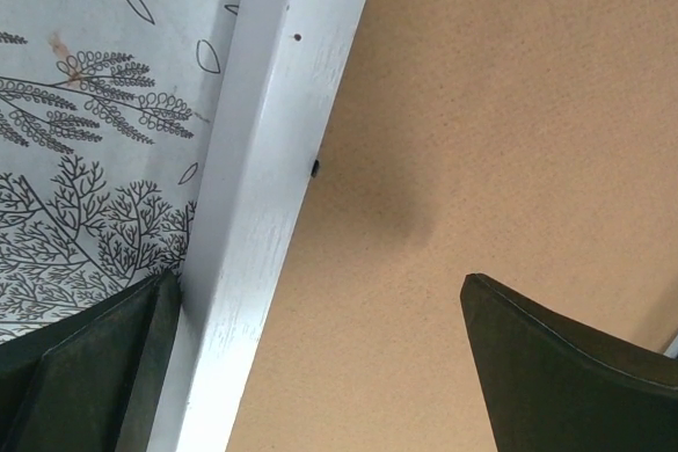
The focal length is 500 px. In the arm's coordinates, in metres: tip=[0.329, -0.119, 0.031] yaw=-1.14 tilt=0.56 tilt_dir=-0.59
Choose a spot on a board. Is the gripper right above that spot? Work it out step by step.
Board: at (529, 107)
Spot straight below the gripper: (306, 262)
Error right in the picture ≈ 0.083 m
Error up in the picture ≈ 0.035 m
Picture right, in the arm's axes = (cos(yaw), sin(yaw)) = (cos(-1.14), sin(-1.14)) = (0.418, -0.909)
Picture up, in the arm's axes = (-sin(yaw), cos(yaw)) = (0.909, 0.418)
Move = error right * picture right + error up * picture up = 0.083 * (0.418, -0.909) + 0.035 * (0.909, 0.418) = (0.067, -0.061) m
New position = tip + move = (0.329, -0.119) + (0.067, -0.061) = (0.396, -0.180) m
Length of the move = sqrt(0.067^2 + (-0.061)^2) = 0.091 m
Lined up (within 0.02 m)? 0.091 >= 0.02, so no
